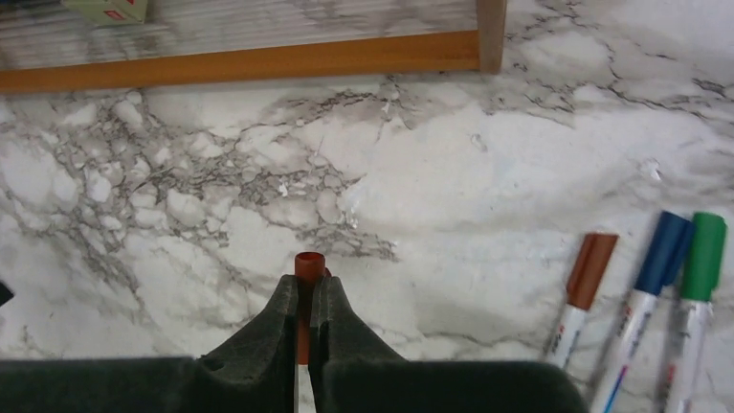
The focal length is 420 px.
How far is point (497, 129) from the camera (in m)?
0.238
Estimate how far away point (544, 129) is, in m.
0.229
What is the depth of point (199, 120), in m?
0.314
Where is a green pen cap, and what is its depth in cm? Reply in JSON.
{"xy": [704, 261], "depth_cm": 19.1}
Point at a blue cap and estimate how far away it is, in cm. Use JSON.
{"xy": [673, 235], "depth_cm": 19.6}
